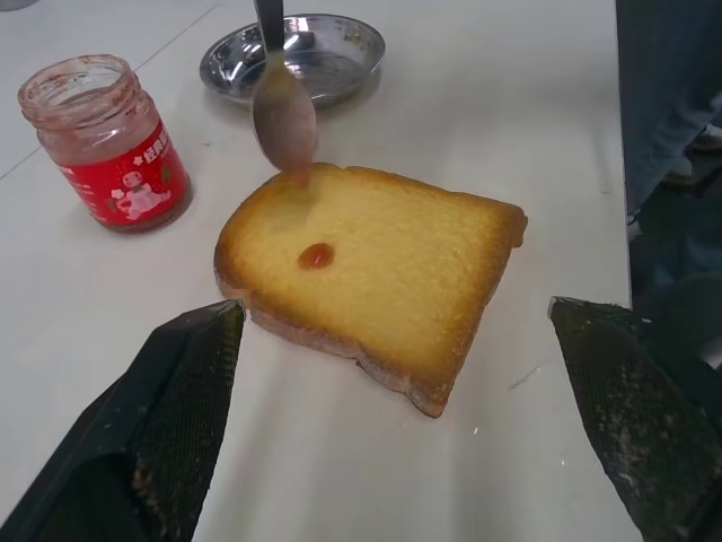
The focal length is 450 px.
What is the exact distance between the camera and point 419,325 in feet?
0.603

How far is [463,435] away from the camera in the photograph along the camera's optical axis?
0.564ft

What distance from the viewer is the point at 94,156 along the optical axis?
21.1cm

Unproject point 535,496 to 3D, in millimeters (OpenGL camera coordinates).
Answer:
(61, -80, -157)

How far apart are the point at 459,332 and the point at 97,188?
19.1 cm

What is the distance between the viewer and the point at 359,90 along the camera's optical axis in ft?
1.107

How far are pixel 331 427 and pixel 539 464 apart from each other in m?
0.080

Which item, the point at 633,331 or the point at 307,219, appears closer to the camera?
the point at 633,331

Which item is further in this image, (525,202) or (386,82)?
(386,82)

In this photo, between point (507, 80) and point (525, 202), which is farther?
point (507, 80)

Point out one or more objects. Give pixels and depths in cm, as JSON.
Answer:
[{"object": "spoon", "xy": [283, 112], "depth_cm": 18.5}, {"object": "steel dish", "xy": [295, 55], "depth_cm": 37.3}]

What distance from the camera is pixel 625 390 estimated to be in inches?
2.93

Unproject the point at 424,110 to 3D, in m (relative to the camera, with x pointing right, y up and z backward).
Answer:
(0.044, 0.115, -0.315)

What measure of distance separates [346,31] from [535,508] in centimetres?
35.6

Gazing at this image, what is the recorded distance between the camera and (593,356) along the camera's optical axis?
8.4cm

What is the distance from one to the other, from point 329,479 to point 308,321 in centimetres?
6.2

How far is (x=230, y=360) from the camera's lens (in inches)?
3.64

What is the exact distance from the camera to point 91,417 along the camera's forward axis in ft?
0.203
